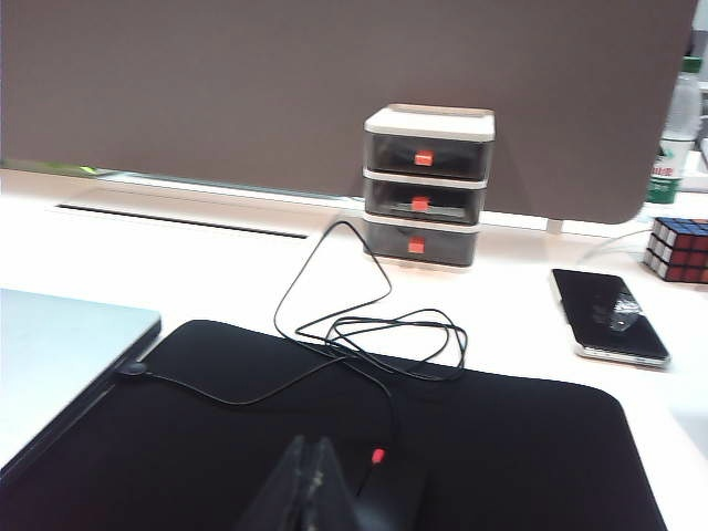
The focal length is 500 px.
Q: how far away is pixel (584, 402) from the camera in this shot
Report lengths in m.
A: 0.365
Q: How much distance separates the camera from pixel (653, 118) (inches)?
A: 23.6
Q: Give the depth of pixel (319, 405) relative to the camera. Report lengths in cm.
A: 34.9
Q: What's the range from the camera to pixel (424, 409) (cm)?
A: 35.0
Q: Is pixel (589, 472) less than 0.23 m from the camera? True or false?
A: false
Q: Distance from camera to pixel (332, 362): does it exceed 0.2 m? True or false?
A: true
